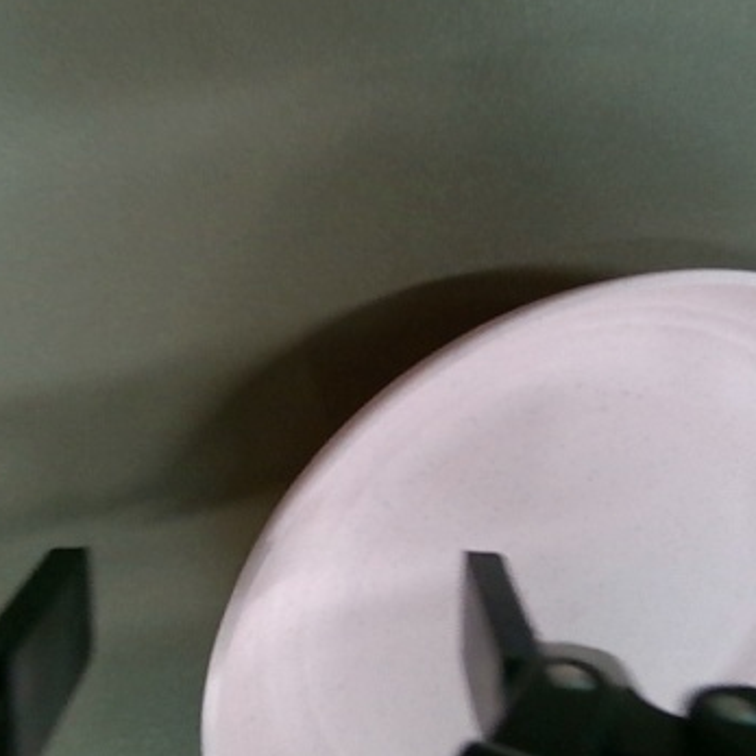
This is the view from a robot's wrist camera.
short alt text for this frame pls Pale round dish between gripper fingers
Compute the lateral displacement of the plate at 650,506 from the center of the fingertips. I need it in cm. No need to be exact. 9 to the right
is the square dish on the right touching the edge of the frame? The dish is round rather than square, and yes, it runs off the right and bottom edges.
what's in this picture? A wrist-camera close-up of part of a pale pinkish-white round dish on a dull grey-green surface, with dark gripper fingers at the bottom and a shadow along the dish's upper-left rim.
